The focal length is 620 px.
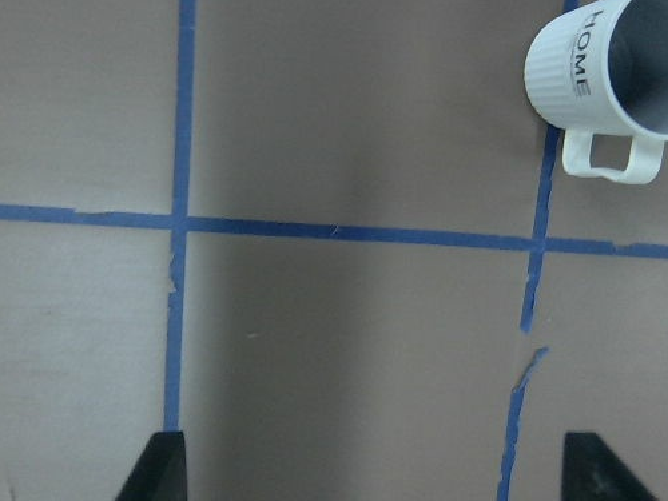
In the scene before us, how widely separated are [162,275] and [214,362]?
68mm

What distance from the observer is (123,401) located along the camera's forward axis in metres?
0.414

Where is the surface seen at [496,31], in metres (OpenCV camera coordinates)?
(0.104, -0.140, 0.394)

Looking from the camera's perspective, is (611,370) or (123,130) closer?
(123,130)

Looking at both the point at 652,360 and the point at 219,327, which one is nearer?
the point at 219,327

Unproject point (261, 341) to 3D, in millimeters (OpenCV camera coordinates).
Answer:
(-49, 61, 417)

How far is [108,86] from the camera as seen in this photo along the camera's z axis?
0.370m

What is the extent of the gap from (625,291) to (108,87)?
1.225 feet

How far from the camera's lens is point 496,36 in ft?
1.294

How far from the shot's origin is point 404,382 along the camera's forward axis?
0.436 m

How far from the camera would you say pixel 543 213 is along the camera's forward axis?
1.390 feet

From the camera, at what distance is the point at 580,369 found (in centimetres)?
45.2

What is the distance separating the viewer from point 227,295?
16.04 inches

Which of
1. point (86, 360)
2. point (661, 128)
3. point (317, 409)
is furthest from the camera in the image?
point (317, 409)

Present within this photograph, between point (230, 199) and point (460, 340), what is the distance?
185 millimetres

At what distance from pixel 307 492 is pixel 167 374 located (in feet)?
0.431

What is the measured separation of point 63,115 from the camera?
0.370 m

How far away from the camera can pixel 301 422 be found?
1.420ft

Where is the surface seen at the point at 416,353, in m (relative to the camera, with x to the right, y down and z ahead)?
(0.057, 0.071, 0.433)

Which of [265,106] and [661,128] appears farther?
[265,106]

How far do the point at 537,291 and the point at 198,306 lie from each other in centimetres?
23.2

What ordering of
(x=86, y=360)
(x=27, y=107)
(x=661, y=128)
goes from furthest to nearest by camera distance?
(x=86, y=360), (x=27, y=107), (x=661, y=128)

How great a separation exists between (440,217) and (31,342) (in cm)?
27.8
